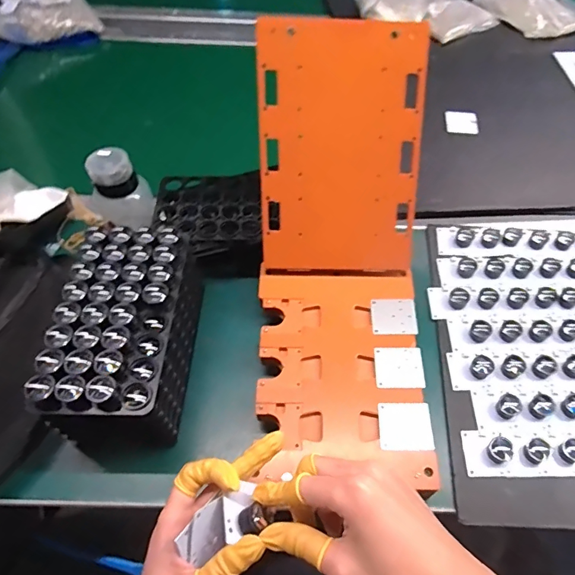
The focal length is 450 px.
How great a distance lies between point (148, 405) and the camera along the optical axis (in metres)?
0.368

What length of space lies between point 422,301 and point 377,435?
184 millimetres

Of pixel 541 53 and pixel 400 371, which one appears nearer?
pixel 400 371

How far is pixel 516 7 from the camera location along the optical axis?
0.855 meters

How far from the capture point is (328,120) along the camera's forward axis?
17.95 inches

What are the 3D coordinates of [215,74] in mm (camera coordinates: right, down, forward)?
(-130, -396, 900)

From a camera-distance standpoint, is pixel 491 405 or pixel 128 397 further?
pixel 491 405

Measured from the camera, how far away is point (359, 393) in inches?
16.50

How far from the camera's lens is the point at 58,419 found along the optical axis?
41.9 cm

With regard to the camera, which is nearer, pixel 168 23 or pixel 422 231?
pixel 422 231

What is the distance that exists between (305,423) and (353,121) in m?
0.297

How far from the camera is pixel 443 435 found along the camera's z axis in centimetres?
41.9

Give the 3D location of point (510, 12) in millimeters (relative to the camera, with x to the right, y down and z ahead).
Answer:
(420, -509, 852)

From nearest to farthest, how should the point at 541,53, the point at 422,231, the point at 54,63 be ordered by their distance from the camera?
1. the point at 422,231
2. the point at 541,53
3. the point at 54,63

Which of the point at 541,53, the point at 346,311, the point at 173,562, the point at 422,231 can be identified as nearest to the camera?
the point at 173,562

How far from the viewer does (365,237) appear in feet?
1.580

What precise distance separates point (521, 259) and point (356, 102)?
266mm

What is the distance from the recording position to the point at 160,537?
293 mm

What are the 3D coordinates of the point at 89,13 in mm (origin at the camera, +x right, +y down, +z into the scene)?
(-347, -483, 882)

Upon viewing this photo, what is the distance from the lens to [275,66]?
1.459 ft

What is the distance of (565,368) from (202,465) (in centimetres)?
38.3

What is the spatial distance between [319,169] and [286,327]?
16.5 centimetres

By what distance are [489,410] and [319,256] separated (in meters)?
0.239
